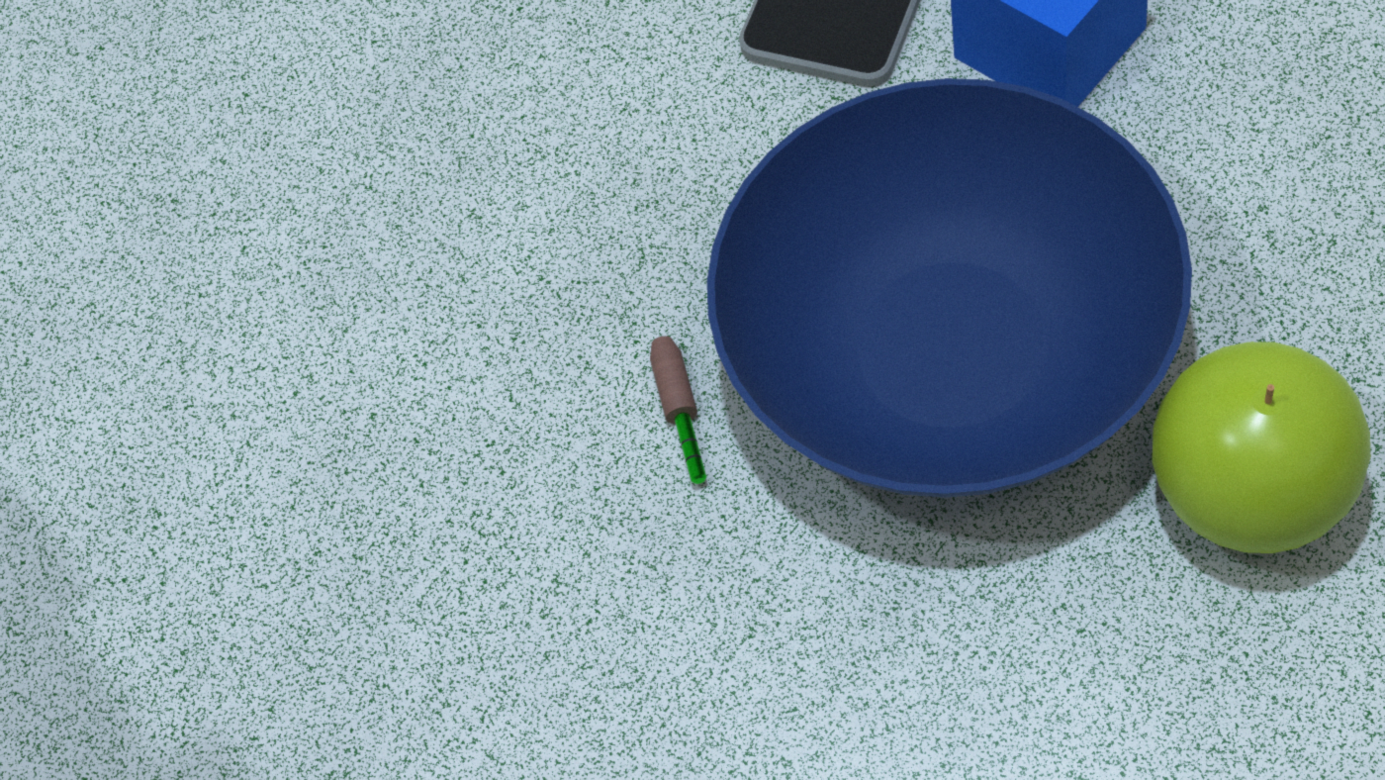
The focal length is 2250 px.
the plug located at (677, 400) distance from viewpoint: 878 mm
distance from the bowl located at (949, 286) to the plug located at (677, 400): 119 mm
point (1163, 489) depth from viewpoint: 810 mm
